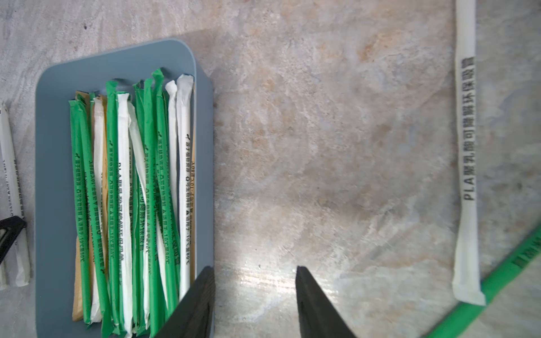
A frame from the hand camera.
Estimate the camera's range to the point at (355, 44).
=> 15.3 cm
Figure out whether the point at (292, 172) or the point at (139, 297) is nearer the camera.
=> the point at (292, 172)
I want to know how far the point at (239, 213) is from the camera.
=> 17.7 cm
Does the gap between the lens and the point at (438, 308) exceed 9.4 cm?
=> yes
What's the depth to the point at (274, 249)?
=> 16.8 cm
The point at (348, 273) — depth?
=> 15.2 cm
